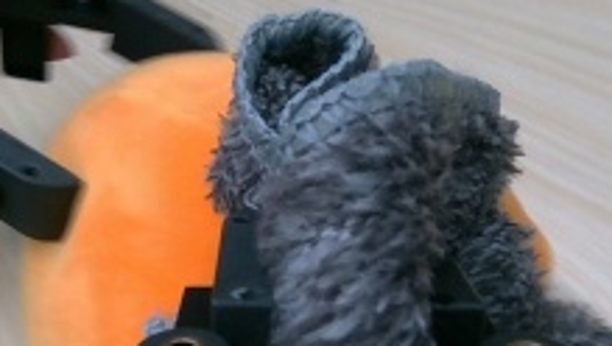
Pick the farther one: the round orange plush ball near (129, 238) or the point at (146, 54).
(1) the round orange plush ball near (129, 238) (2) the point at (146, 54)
2
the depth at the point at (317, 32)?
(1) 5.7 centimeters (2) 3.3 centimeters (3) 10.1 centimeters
3
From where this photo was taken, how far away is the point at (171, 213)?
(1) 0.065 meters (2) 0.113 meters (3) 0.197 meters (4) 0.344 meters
2
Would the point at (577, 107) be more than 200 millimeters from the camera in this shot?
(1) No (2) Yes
2
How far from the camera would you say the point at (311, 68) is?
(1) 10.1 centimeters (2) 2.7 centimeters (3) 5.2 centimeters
1
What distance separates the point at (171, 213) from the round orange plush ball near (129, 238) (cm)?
1.0 centimeters
